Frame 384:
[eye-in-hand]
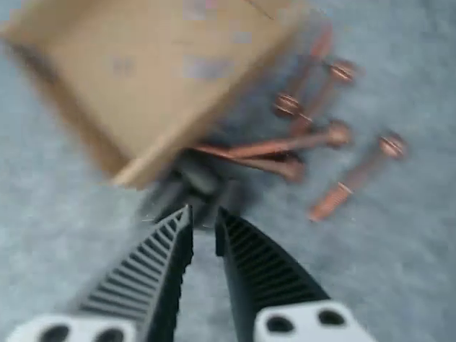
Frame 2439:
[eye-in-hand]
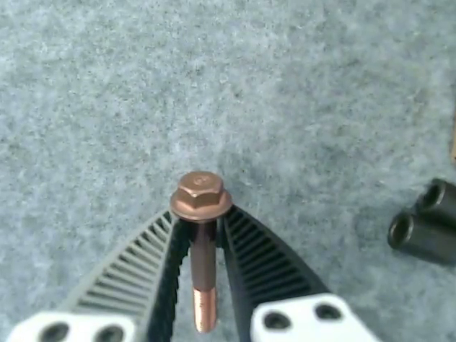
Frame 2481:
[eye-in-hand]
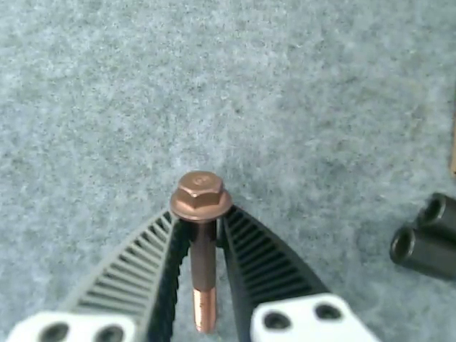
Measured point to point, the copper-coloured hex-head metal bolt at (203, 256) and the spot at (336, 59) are 11.6 centimetres apart.
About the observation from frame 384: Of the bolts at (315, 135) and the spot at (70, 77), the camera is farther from the spot at (70, 77).
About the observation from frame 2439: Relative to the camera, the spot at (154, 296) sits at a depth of 8.4 centimetres.
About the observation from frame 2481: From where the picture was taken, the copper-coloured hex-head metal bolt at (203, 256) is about 12.4 centimetres away.
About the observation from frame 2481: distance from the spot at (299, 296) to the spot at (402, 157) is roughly 10.4 centimetres
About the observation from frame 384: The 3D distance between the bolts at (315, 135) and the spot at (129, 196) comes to 14.1 centimetres.
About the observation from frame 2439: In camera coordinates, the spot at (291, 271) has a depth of 9.1 centimetres.
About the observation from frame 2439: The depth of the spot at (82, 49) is 15.8 centimetres.
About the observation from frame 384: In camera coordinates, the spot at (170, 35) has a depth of 25.7 centimetres.
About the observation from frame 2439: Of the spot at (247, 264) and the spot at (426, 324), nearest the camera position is the spot at (247, 264).
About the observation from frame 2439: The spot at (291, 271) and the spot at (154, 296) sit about 3.8 centimetres from each other.
